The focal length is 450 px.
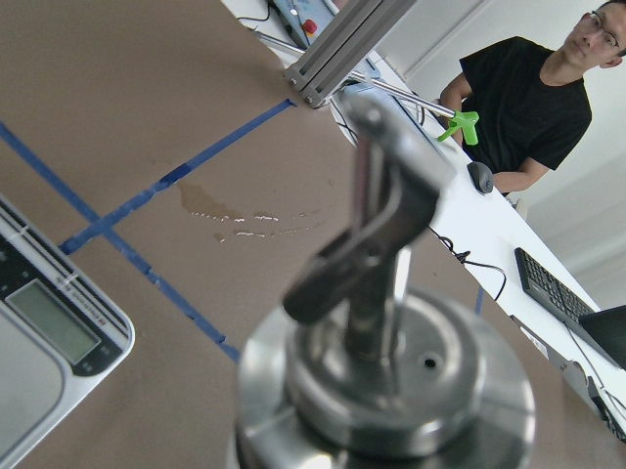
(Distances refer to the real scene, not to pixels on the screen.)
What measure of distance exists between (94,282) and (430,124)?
1059 millimetres

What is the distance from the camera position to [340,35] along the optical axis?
0.568 meters

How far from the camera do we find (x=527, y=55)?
1.627 meters

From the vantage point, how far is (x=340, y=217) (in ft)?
1.823

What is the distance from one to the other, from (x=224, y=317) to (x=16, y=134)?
0.210 meters

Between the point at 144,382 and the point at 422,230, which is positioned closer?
the point at 422,230

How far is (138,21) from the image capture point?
498mm

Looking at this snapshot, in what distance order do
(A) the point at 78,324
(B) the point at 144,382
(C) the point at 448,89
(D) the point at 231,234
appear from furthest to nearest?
1. (C) the point at 448,89
2. (D) the point at 231,234
3. (B) the point at 144,382
4. (A) the point at 78,324

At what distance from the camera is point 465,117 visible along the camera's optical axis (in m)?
1.130

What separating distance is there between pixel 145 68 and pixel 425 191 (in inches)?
16.89

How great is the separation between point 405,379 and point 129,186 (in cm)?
31.2

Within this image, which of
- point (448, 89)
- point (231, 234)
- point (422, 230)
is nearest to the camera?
point (422, 230)

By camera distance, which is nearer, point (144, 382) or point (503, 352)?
point (503, 352)

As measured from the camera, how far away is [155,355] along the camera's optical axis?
32.0 cm

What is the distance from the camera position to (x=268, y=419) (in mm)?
141

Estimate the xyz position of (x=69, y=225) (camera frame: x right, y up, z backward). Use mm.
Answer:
(-177, 6, -328)

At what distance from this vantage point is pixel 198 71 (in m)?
0.520

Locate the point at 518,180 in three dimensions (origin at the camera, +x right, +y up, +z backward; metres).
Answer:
(0.767, 0.198, -1.694)

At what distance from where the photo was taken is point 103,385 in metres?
0.288

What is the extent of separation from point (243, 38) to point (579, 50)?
135.5cm

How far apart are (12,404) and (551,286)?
3.927ft

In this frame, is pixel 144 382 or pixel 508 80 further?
pixel 508 80

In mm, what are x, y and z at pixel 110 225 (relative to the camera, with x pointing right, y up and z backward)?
(-157, 6, -348)
